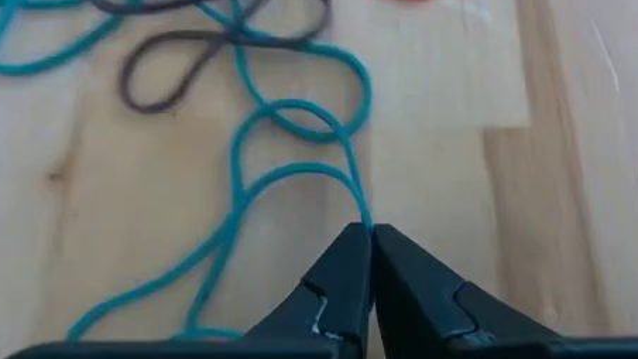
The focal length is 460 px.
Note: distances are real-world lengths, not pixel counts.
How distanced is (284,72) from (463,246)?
0.230 ft

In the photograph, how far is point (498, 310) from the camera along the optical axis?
66 mm

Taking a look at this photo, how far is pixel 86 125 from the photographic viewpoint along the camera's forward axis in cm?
14.0

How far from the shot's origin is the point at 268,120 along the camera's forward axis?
13.2 cm

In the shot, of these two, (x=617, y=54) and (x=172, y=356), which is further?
(x=617, y=54)

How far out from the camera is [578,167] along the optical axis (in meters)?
0.116

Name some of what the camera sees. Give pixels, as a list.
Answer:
- grey-brown band [195,37]
- teal band [298,146]

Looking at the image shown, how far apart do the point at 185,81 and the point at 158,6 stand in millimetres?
30

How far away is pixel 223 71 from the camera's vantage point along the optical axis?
0.453 feet

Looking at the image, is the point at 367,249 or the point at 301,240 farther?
the point at 301,240

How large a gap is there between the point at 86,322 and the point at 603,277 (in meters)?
0.132

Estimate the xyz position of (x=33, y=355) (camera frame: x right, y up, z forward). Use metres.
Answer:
(-0.021, -0.013, 0.035)

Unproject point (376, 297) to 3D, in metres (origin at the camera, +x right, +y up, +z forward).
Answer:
(0.012, -0.024, 0.094)

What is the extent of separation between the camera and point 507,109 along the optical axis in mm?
123

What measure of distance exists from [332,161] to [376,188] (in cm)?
1.4

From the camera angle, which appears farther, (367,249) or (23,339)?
(23,339)

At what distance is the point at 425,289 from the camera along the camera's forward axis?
73 mm

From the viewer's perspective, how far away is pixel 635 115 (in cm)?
11.8
